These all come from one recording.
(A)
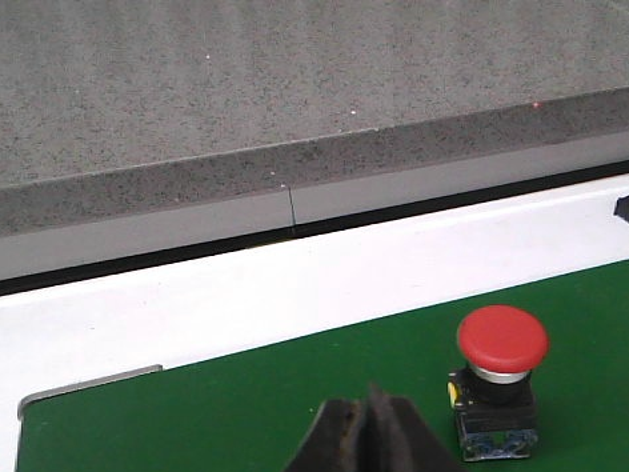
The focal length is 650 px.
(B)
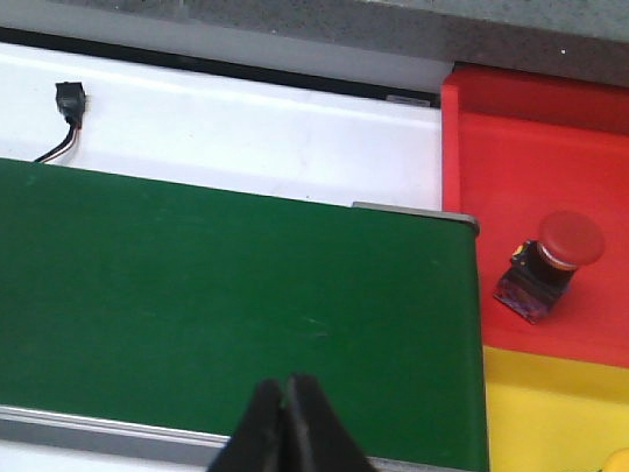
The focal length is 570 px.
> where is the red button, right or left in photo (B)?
right
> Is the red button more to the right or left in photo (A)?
right
